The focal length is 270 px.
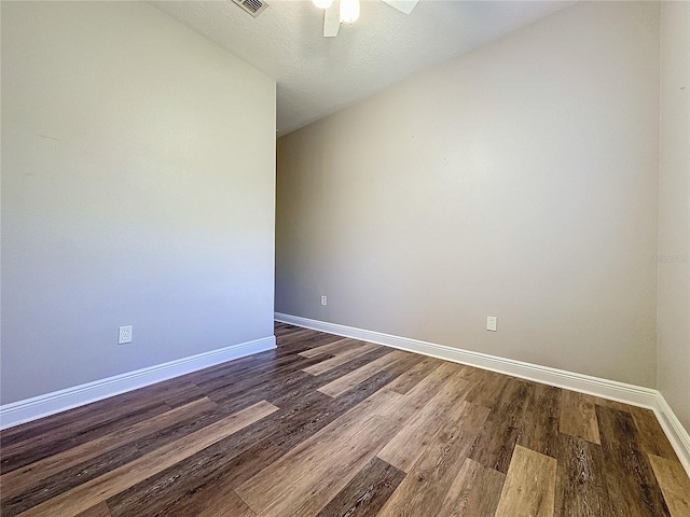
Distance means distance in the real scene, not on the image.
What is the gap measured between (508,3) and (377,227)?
6.42 feet

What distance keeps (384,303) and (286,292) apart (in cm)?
164

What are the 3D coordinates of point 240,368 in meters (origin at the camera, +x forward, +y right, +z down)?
(2.23, -0.85, 0.90)

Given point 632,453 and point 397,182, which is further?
point 397,182

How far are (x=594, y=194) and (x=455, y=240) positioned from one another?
951 mm

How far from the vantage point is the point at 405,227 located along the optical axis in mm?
2746

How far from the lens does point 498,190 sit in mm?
2207

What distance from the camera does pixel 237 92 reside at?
2.44 metres

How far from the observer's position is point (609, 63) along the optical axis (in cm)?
179

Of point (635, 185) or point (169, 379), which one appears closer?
point (635, 185)

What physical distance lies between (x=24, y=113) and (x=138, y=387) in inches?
69.2

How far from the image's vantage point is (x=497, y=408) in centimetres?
164

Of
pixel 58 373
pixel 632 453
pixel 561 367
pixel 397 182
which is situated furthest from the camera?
pixel 397 182

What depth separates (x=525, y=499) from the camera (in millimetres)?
1014

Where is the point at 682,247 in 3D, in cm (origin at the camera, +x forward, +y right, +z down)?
(134, 166, -6)

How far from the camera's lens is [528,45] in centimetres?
208

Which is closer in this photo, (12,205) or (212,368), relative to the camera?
(12,205)

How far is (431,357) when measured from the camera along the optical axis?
2.52 m

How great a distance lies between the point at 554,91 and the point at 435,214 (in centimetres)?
120

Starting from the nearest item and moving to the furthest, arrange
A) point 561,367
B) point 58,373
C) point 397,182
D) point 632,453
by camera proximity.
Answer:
point 632,453 → point 58,373 → point 561,367 → point 397,182

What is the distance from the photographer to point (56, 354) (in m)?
1.59

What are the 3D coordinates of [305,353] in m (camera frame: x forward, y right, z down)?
(2.60, -0.38, 0.91)

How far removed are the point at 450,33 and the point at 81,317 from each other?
3277 millimetres
